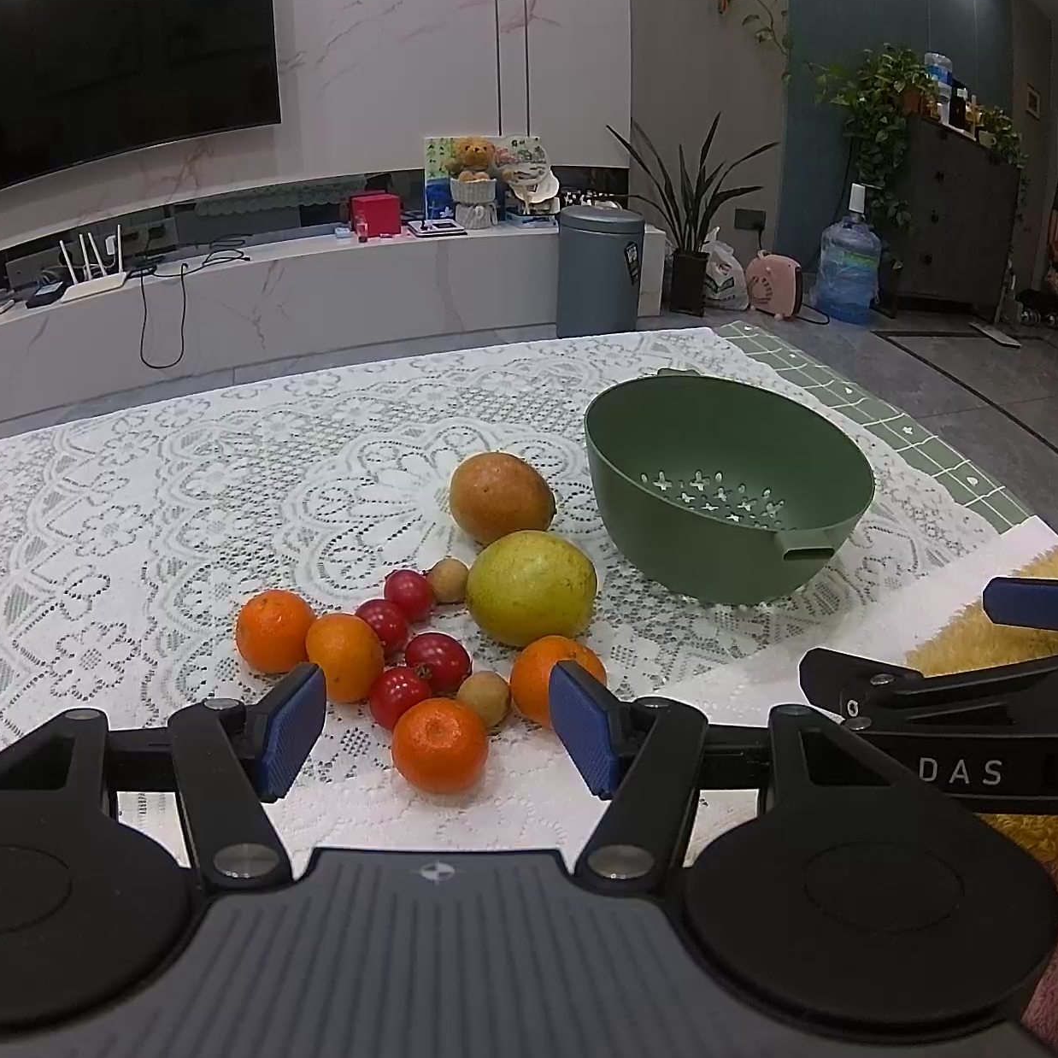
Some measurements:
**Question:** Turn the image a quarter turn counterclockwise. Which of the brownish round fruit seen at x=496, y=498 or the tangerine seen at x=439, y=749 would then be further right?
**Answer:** The tangerine.

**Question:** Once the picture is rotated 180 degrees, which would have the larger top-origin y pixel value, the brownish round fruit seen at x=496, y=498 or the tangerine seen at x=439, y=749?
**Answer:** The brownish round fruit.

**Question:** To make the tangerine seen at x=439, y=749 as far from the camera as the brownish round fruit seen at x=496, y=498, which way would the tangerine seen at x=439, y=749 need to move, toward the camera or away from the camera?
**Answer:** Away from the camera.

